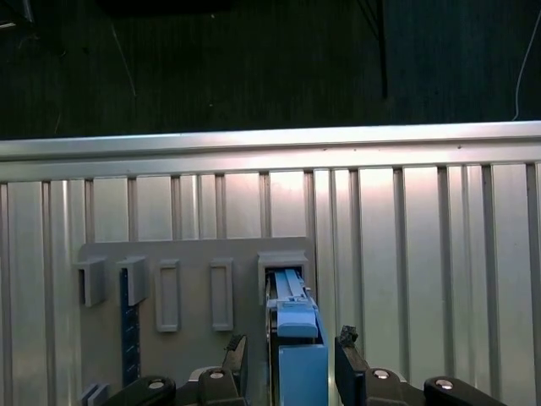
Input: The surface at (69, 200) is how far from the surface at (118, 386)? Measure in centimeters.
Output: 16.9 cm
Input: The surface at (397, 154) is how far from the surface at (492, 172)? Measure in centimeters.
Output: 8.7 cm
Input: The surface at (207, 85) is how far from the surface at (315, 341)? Measure in centimeters.
Output: 108.9 cm
Input: Which is further off, the surface at (207, 85) or the surface at (492, 172)?
Output: the surface at (207, 85)
Input: For this image, is the camera closer to the surface at (397, 154) or not, when compared with the surface at (315, 341)?
Output: no
Input: How far away does the surface at (74, 142) sit from the point where this was shot? Measure in centimeters.
Output: 29.6 cm
